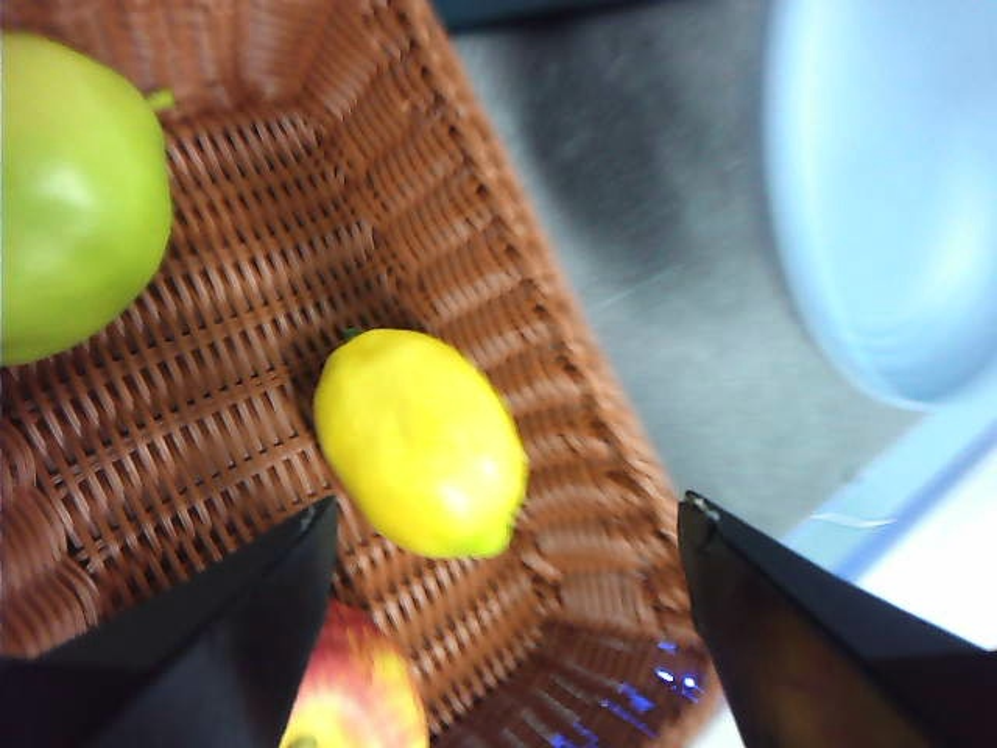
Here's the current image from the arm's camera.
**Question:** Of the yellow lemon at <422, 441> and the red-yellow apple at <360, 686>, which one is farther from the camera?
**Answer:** That would be the yellow lemon.

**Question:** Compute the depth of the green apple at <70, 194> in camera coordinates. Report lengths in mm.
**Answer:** Roughly 165 mm from the viewpoint.

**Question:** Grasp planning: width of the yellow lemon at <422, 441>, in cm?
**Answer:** 5.6 cm, roughly.

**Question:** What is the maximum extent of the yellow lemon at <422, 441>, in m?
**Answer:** Estimated 0.080 m.

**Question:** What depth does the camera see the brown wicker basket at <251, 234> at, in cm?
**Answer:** Somewhere near 24.4 cm.

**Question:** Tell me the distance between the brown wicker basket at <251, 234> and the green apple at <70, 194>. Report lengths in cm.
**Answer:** Approximately 8.0 cm.

